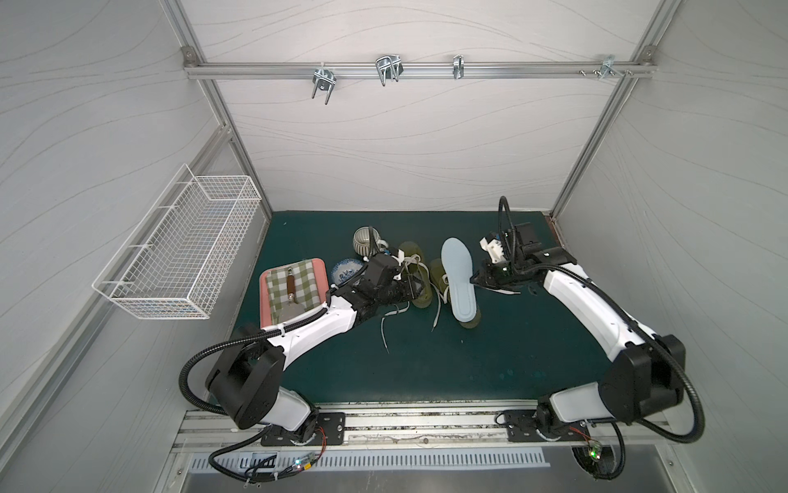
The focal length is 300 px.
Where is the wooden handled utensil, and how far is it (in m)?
(290, 278), 1.020 m
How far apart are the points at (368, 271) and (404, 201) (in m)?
0.618
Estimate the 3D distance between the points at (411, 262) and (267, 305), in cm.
48.9
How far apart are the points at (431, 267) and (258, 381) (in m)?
0.682
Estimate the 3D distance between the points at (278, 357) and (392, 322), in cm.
53.1
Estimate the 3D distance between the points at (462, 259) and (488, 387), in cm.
35.4
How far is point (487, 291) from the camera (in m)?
1.018
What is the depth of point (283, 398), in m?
0.541
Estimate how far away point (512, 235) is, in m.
0.663
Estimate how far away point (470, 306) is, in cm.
80.8
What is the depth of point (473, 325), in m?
0.915
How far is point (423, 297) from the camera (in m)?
0.930
